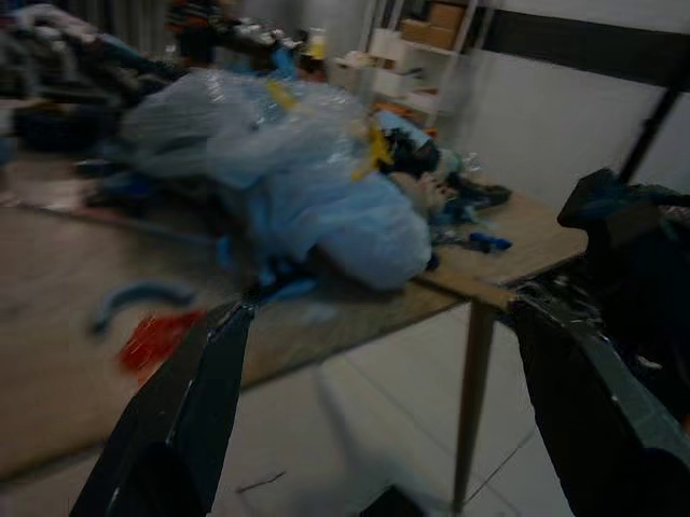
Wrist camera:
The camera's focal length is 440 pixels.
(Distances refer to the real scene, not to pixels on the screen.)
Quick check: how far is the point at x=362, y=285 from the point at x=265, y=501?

747 mm

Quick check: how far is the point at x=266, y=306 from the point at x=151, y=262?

99 mm

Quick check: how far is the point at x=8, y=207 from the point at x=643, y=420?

446 mm

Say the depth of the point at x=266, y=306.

325 mm

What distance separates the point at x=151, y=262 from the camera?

339 mm

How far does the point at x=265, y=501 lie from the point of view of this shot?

912 mm

